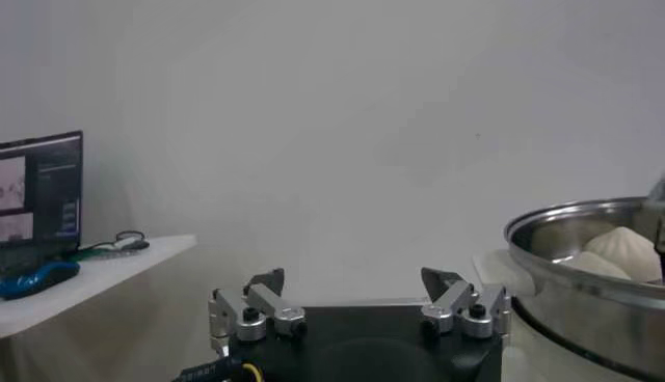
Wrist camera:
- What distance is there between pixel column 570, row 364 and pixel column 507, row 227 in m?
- Approx. 0.153 m.
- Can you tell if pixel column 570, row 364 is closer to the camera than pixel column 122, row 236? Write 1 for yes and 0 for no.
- 1
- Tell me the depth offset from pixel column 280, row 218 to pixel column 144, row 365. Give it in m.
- Approx. 0.126 m.
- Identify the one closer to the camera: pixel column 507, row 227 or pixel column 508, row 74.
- Pixel column 507, row 227.
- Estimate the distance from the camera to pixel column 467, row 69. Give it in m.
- Approx. 0.635 m.
